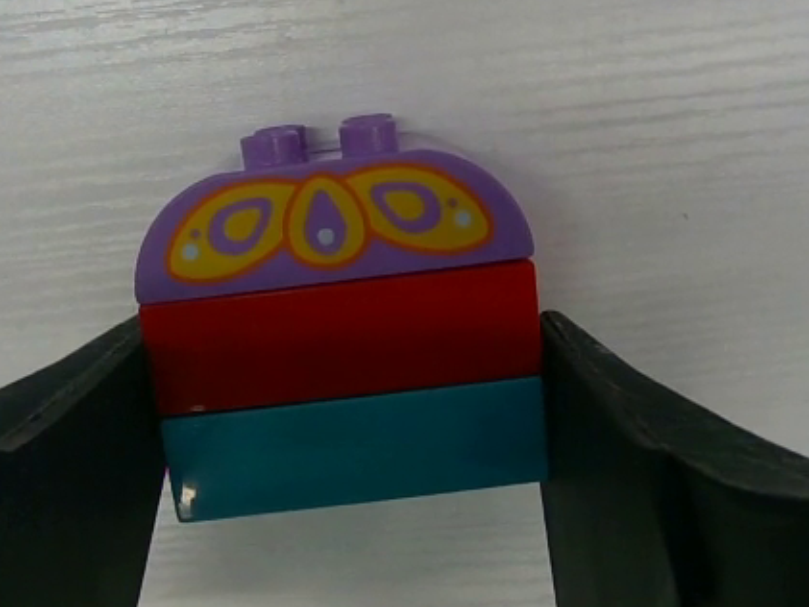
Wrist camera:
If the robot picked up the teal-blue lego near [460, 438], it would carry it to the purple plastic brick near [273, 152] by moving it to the left in the frame.
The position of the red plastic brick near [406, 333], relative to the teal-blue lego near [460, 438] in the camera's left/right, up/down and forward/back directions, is 0.009 m to the left, 0.017 m up and 0.003 m back.
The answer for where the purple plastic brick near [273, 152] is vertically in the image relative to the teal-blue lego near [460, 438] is up.
